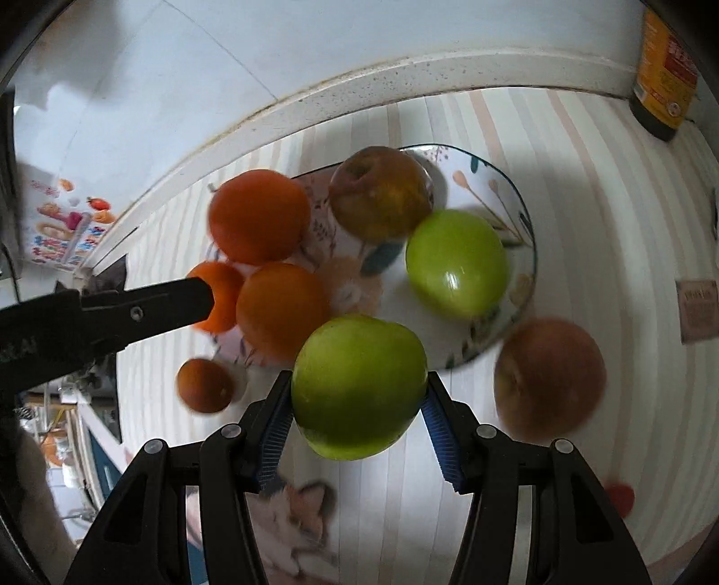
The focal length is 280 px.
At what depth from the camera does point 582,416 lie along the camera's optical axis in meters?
0.089

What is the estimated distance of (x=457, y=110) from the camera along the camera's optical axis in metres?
0.193

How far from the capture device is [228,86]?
19.5cm

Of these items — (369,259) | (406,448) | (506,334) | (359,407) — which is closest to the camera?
(359,407)

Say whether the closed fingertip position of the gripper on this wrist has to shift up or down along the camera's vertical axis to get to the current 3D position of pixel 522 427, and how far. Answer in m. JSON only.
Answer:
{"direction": "down", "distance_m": 0.020}

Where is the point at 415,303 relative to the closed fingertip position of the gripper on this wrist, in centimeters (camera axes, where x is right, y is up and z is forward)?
(3.6, 3.8, 4.6)

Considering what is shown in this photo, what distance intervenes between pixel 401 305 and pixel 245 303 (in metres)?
0.102

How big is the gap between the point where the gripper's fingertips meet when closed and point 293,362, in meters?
0.069

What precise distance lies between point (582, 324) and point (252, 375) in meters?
0.260

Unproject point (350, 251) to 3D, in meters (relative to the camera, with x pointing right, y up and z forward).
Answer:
(-0.005, 0.040, 0.201)

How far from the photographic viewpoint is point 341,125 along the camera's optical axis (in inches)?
9.46

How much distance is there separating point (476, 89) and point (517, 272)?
0.197 metres

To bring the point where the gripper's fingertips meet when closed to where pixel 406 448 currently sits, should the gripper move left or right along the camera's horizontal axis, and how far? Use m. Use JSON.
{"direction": "right", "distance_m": 0.032}

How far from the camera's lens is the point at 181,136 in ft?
0.822

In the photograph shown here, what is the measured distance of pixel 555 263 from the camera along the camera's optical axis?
0.148 meters

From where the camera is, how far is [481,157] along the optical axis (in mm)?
180

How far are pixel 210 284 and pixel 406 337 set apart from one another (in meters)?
0.162

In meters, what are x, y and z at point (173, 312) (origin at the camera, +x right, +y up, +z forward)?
(-0.067, -0.002, 0.085)

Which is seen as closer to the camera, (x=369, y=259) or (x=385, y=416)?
(x=385, y=416)

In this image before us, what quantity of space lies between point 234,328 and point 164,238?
0.871 ft

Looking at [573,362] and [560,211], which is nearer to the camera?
[573,362]

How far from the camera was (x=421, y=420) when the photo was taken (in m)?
0.168

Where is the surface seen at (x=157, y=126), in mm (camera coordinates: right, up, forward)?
(-246, 221, 220)

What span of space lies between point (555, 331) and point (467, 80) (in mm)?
238

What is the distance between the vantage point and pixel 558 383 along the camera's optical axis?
0.308 feet

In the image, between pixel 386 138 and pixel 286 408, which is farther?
pixel 386 138

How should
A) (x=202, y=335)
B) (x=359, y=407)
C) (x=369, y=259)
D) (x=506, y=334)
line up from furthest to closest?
1. (x=202, y=335)
2. (x=369, y=259)
3. (x=506, y=334)
4. (x=359, y=407)
